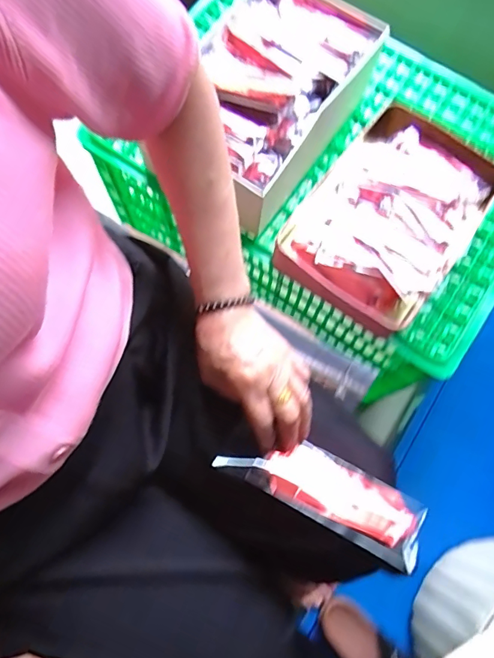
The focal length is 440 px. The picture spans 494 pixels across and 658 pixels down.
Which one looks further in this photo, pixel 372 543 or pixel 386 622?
pixel 386 622

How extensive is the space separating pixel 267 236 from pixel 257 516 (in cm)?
38.8

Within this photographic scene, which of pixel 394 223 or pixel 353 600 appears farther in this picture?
pixel 353 600

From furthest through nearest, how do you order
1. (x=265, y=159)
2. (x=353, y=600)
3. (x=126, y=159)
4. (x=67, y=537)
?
(x=353, y=600) > (x=126, y=159) > (x=265, y=159) > (x=67, y=537)

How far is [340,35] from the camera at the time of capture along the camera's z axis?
2.007 ft

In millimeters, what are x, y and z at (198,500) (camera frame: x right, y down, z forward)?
(-47, 166, 430)

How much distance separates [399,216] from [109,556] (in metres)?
0.525

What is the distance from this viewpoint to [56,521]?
0.341 metres

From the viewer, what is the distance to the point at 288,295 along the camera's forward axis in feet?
2.303

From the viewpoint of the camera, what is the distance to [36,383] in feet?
0.925

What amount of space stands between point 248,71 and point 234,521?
0.568 meters

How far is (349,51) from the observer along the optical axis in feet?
2.018

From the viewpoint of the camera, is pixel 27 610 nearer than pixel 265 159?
Yes

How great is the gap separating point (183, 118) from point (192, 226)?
81 mm

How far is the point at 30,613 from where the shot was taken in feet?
1.176

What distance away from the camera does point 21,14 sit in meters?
0.205

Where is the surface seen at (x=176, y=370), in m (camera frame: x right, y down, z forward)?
(-0.065, 0.039, 0.411)

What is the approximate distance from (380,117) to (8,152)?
24.05 inches

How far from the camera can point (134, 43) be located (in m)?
0.273

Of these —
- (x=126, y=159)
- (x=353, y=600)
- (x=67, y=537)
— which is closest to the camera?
(x=67, y=537)

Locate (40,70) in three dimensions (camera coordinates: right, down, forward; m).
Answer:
(-0.102, -0.128, 0.220)

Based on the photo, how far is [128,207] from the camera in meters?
0.792

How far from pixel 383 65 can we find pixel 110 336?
0.682 m
